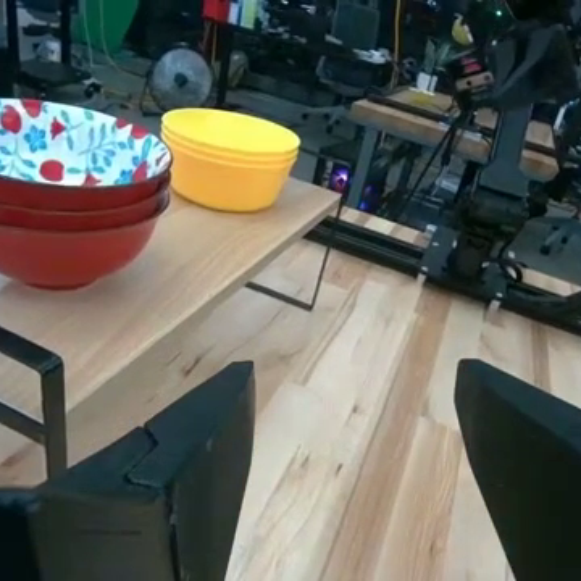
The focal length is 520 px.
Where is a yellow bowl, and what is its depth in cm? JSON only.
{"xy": [218, 126], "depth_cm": 48.1}
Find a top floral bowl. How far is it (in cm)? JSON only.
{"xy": [54, 144], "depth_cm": 31.9}
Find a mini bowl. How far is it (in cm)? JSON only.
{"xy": [57, 260], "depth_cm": 25.8}
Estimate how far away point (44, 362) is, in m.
0.20
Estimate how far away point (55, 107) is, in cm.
31.6
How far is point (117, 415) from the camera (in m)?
0.42
